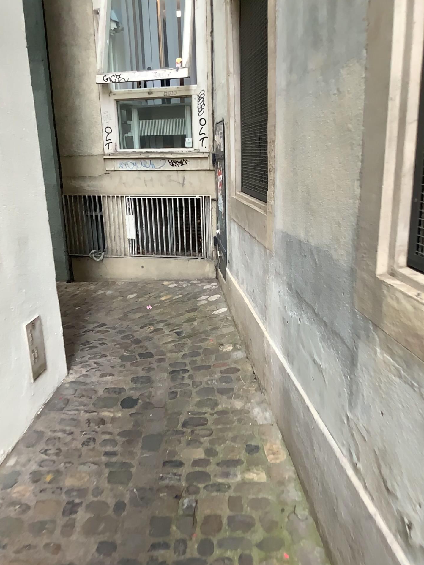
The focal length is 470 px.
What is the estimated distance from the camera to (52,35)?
4.32m

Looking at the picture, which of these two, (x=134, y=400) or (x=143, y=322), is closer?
(x=134, y=400)

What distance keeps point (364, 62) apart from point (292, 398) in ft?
4.30

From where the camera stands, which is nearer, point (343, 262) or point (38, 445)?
point (343, 262)

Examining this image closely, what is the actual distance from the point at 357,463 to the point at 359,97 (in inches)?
38.2

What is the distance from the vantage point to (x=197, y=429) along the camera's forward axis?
2.28 metres

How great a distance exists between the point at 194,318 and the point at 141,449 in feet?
5.17

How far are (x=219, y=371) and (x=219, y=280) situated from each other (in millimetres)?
1652

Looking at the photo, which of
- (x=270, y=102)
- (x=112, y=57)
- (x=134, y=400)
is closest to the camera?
(x=270, y=102)

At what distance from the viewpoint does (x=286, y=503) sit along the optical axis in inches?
71.7

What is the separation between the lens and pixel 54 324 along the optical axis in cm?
258

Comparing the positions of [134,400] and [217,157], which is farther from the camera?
[217,157]

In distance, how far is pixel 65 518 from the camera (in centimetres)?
178

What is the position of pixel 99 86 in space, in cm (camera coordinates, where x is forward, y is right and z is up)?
(426, -102, 177)

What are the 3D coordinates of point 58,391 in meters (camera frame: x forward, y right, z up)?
(2.61, -0.84, -0.60)

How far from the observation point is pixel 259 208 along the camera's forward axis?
8.56 ft

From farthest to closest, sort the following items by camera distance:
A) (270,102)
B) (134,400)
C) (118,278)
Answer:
1. (118,278)
2. (134,400)
3. (270,102)

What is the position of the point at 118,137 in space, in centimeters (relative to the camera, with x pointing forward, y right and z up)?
(445, -88, 137)

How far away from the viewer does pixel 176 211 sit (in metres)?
4.47

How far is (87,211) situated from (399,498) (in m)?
4.21

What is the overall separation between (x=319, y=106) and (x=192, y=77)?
2.85 meters

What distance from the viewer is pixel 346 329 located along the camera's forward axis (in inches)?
53.0

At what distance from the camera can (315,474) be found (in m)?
1.69
